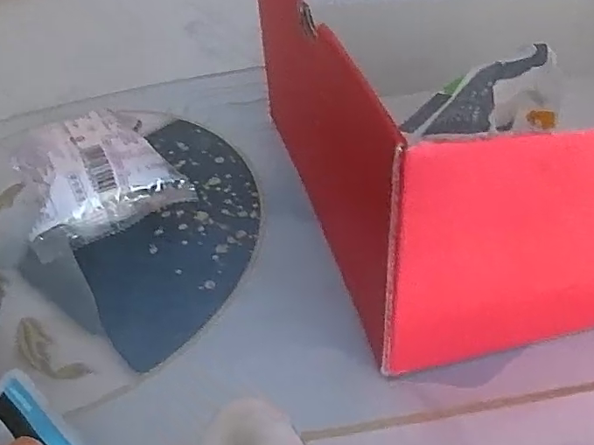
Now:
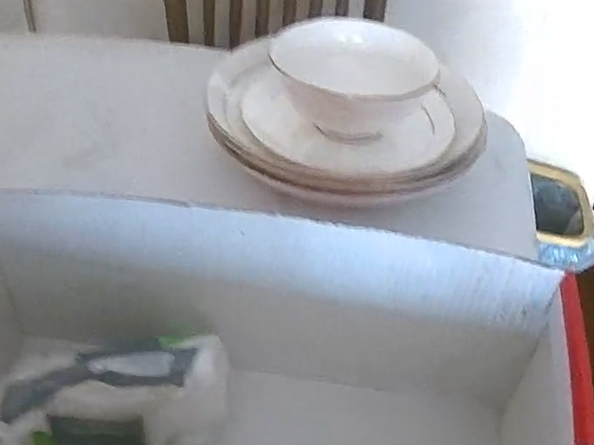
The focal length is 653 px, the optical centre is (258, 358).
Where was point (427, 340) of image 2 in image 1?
[591, 17]
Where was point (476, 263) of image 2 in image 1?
out of view
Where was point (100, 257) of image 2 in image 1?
out of view
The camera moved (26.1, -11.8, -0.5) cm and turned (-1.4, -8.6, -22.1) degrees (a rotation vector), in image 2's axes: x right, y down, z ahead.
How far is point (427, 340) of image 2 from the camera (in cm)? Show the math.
Same point in image 1: (591, 17)
Lens distortion: too large to triangulate
Estimated depth ≈ 30.9 cm
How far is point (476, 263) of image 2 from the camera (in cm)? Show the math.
Same point in image 1: out of view, so can't triangulate
Estimated depth ≈ 26.6 cm
